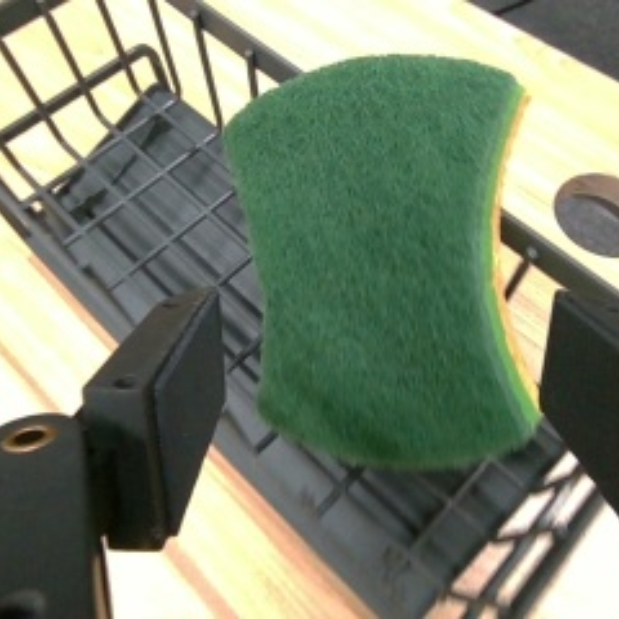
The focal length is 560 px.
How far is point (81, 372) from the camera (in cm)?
23.4
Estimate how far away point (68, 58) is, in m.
0.206
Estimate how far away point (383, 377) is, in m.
0.139
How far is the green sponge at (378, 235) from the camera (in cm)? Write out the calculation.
Actual size ~ 10.0 cm
Edge pixels: (370, 57), (390, 464)
Size in the image = sqrt((390 - 370)**2 + (464 - 57)**2) = 407 px
Depth = focal length * actual size / size in the image = 560 * 10.0 / 407 = 13.8 cm
